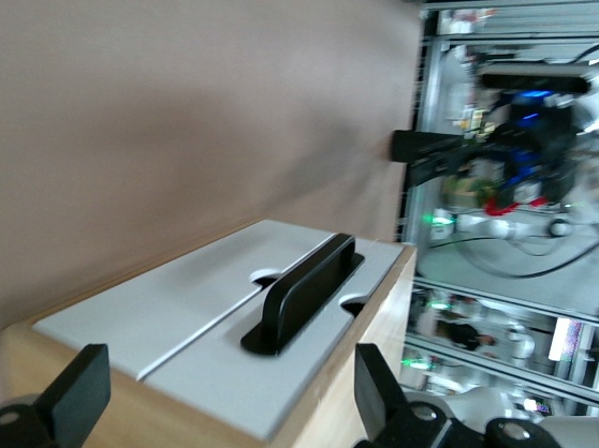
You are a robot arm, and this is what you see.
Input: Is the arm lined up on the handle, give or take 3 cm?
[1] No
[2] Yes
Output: 1
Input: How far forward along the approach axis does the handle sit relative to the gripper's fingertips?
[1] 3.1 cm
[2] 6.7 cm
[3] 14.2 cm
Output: 3
